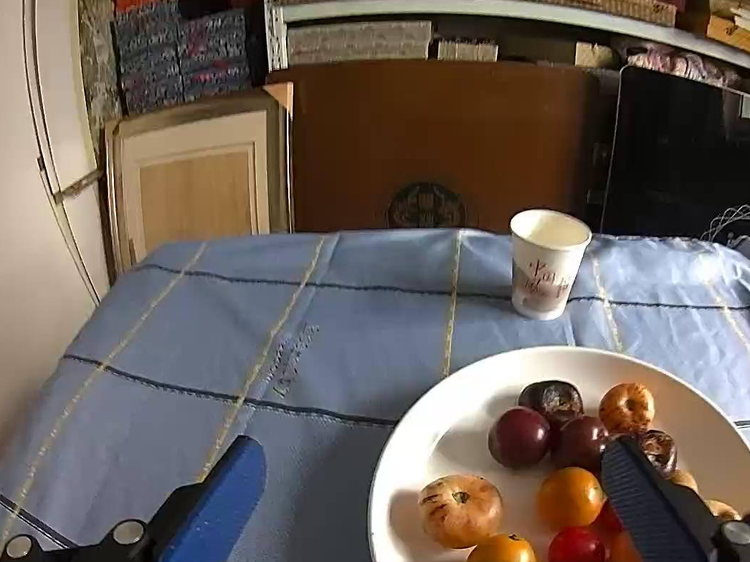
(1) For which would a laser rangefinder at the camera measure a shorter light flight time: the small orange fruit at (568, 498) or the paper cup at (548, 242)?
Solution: the small orange fruit
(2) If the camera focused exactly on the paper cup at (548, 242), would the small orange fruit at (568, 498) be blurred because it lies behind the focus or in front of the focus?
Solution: in front of the focus
